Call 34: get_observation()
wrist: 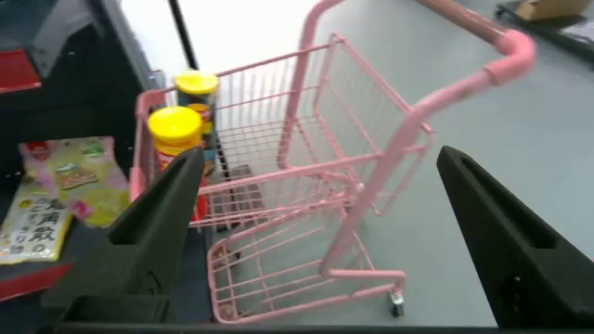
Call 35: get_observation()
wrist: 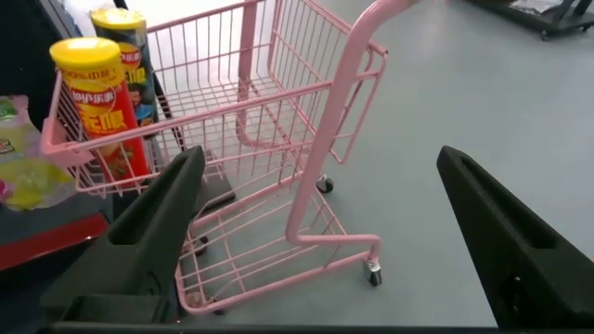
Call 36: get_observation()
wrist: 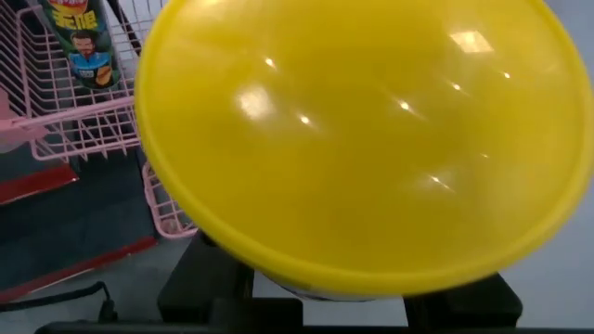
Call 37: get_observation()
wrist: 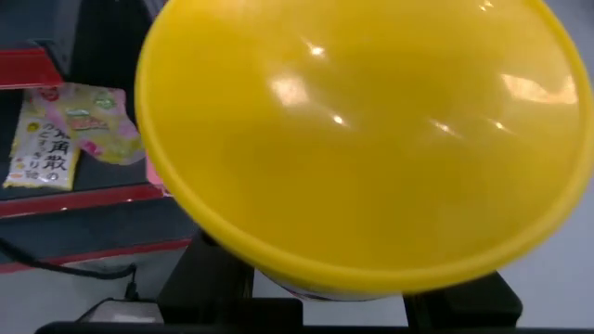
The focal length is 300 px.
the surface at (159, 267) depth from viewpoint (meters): 1.1
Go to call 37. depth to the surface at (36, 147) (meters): 0.7
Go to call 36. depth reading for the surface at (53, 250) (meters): 0.9
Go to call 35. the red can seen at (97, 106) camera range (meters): 0.4
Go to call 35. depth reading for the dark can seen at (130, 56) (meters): 0.5
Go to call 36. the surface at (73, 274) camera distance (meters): 0.9
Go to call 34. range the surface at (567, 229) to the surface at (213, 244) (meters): 1.4
